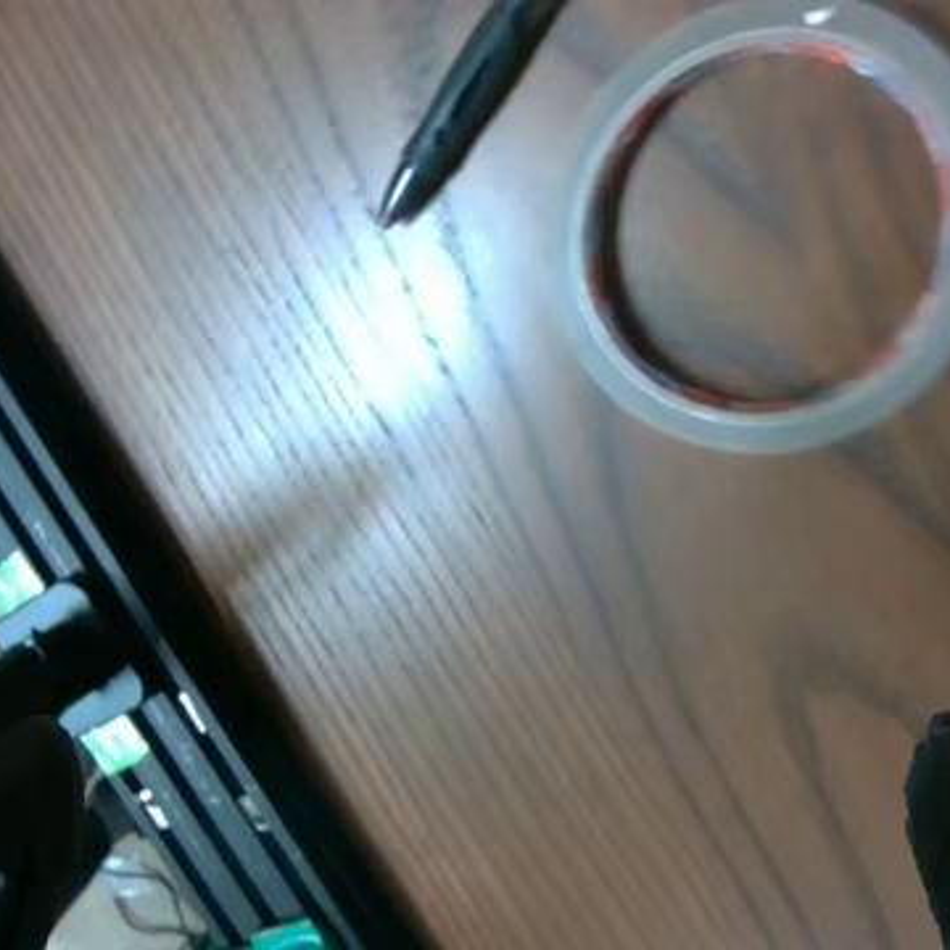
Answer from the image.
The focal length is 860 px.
<question>How far ahead of your fingertips is the black pen, counting only the way the gripper faces? I need it in millimeters.</question>
<answer>141 mm</answer>
